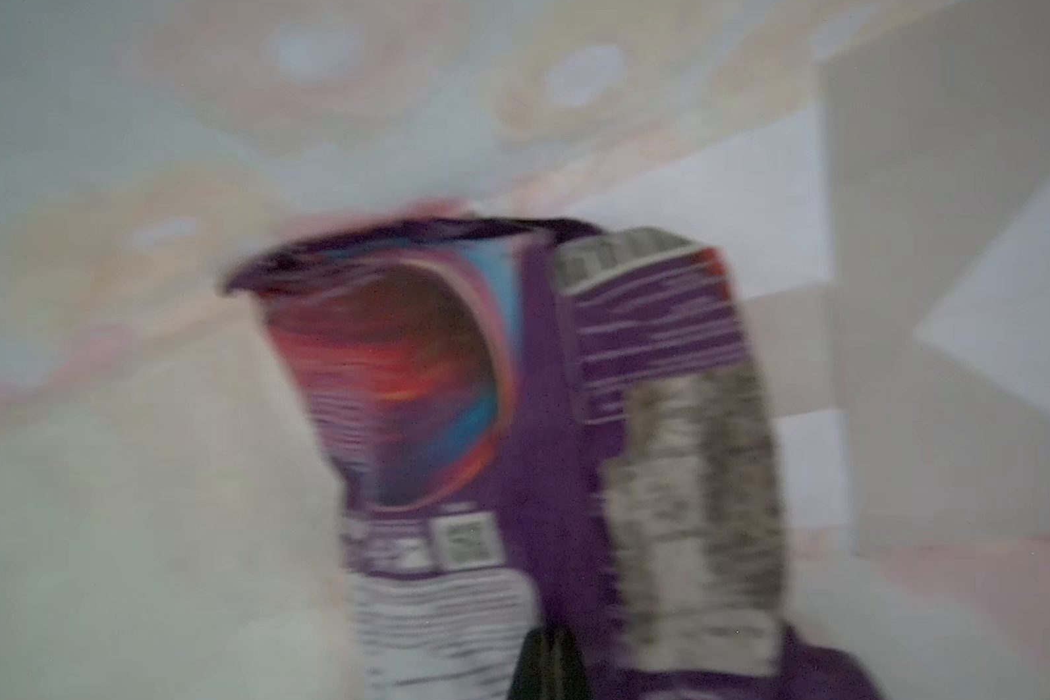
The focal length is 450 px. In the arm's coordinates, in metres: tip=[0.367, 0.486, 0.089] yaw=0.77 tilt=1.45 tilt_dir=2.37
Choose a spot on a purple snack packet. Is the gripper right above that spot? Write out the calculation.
Purple snack packet: pixel (543, 420)
Spot straight below the gripper: (538, 650)
Gap right in the image ≈ 0.012 m
Gap up in the image ≈ 0.024 m
Image right, in the arm's axes = (cos(yaw), sin(yaw)) = (cos(0.77), sin(0.77)) = (0.718, 0.696)
Image up, in the arm's axes = (-sin(yaw), cos(yaw)) = (-0.696, 0.718)
Move = gap right × image right + gap up × image up = 0.012 × (0.718, 0.696) + 0.024 × (-0.696, 0.718) = (-0.008, 0.026) m
Target = tip + move = (0.367, 0.486) + (-0.008, 0.026) = (0.359, 0.512) m
Distance to move = √((-0.008)² + 0.026²) = 0.027 m
Lined up (within 0.02 m)? 0.027 ≥ 0.02, so no
